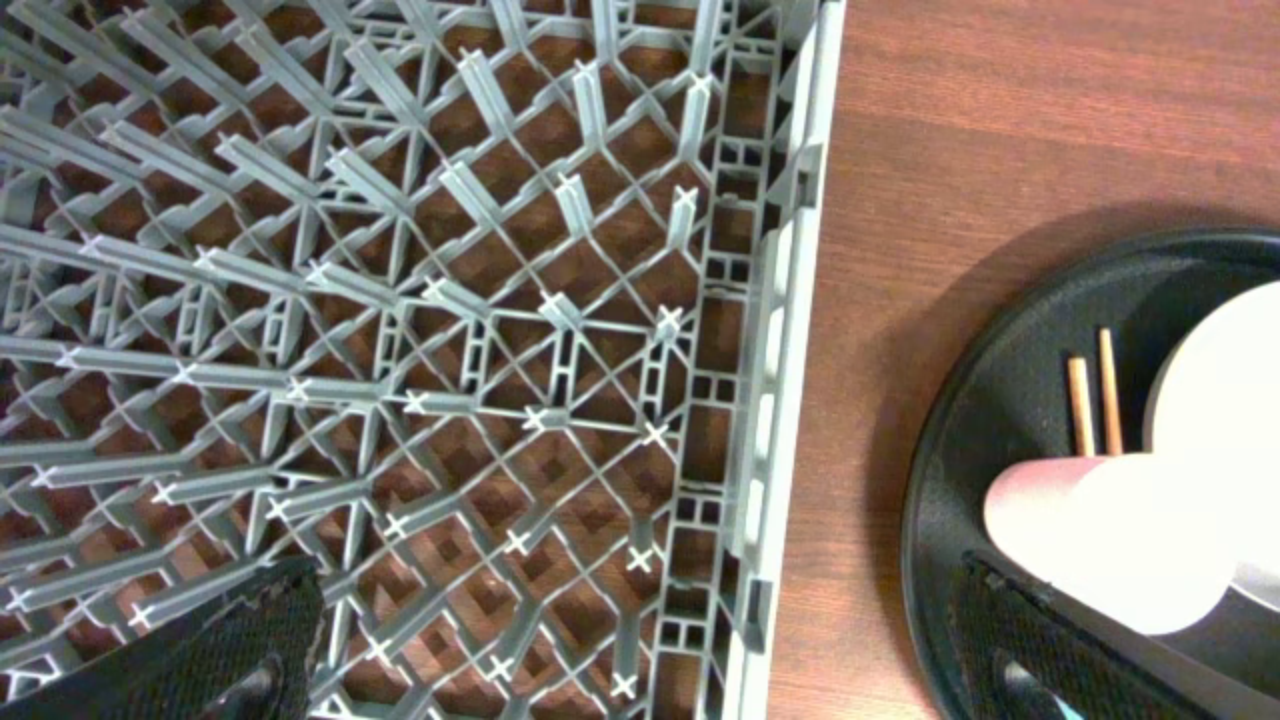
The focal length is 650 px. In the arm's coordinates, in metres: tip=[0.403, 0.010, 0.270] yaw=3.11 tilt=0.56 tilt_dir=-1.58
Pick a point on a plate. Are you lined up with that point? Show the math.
Plate: pixel (1149, 287)
Spot straight below the gripper: (645, 470)
Gap right in the picture ≈ 0.292 m
Gap up in the picture ≈ 0.106 m
Picture right, in the arm's axes = (cos(yaw), sin(yaw)) = (cos(3.11), sin(3.11)) = (-1.000, 0.032)
Picture up, in the arm's axes = (-sin(yaw), cos(yaw)) = (-0.032, -1.000)
Move = gap right · picture right + gap up · picture up = 0.292 · (-1.000, 0.032) + 0.106 · (-0.032, -1.000) = (-0.295, -0.097) m
Target = tip + move = (0.403, 0.010) + (-0.295, -0.097) = (0.108, -0.087) m
Distance to move = √((-0.295)² + (-0.097)²) = 0.311 m
Lined up (within 0.02 m)? 0.311 ≥ 0.02, so no
